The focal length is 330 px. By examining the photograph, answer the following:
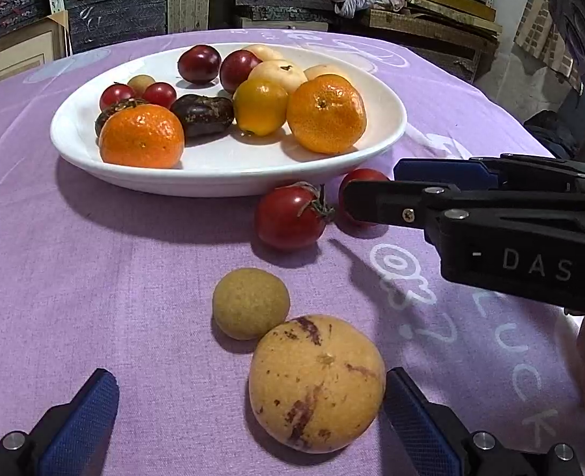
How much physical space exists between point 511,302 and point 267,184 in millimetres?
148

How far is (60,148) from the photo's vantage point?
14.6 cm

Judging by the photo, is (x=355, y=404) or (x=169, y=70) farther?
(x=169, y=70)

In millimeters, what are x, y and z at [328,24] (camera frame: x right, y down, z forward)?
(179, -898, 1178)

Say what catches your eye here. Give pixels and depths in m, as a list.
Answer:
- melon (316, 383): 0.081 m

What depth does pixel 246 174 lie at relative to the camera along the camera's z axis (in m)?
0.136

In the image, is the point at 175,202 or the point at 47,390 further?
the point at 175,202

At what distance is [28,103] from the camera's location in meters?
0.296

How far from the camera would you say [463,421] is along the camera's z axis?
108 millimetres

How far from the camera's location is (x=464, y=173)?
0.148 meters

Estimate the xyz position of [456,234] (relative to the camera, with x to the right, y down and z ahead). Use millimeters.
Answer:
(44, -2, 82)

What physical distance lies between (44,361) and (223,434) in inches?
3.24

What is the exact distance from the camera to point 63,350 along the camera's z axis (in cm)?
10.7

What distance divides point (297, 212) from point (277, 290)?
0.036 meters

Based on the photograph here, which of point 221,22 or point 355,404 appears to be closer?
point 355,404

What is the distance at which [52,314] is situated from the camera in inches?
4.63

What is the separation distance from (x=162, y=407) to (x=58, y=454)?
50 mm

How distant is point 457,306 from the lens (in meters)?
0.149
